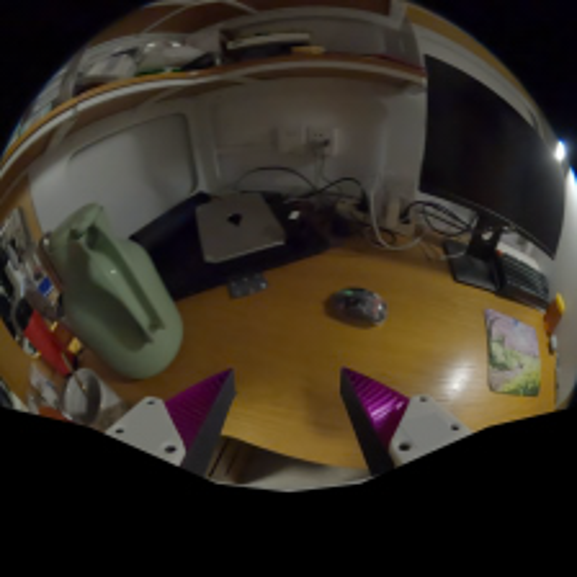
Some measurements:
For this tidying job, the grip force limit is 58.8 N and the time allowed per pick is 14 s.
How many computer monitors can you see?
There is one computer monitor.

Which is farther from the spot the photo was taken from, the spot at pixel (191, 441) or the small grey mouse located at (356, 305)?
The small grey mouse located at (356, 305).

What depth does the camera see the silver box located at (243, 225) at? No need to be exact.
51 cm.

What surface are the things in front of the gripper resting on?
A wooden desk

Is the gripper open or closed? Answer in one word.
Open

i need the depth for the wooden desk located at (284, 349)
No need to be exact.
35 cm.

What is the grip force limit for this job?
58.8 N

